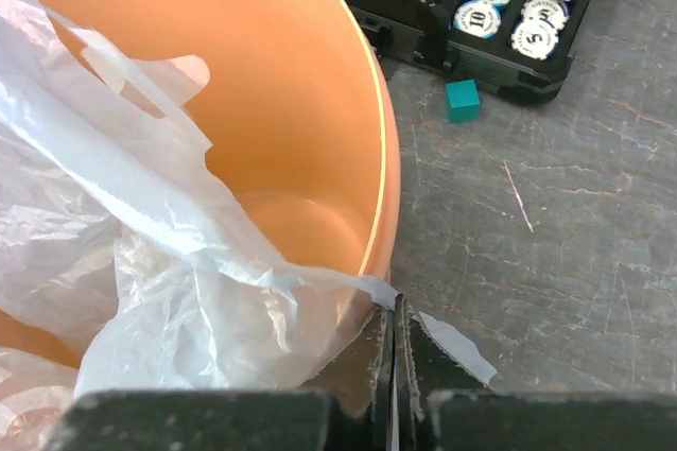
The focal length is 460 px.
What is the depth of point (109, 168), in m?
0.140
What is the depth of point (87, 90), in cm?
15.4
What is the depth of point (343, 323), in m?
0.130
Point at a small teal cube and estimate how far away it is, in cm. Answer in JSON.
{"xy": [463, 100], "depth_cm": 39.4}
